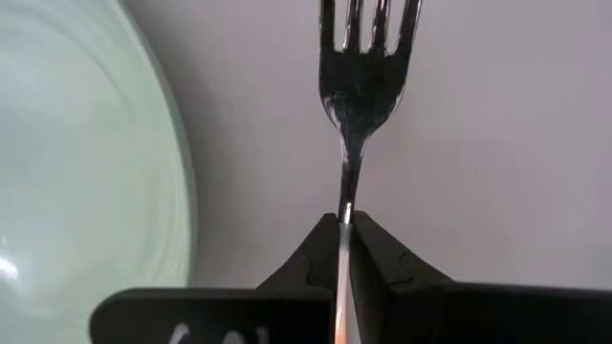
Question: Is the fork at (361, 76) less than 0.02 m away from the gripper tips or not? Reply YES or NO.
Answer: NO.

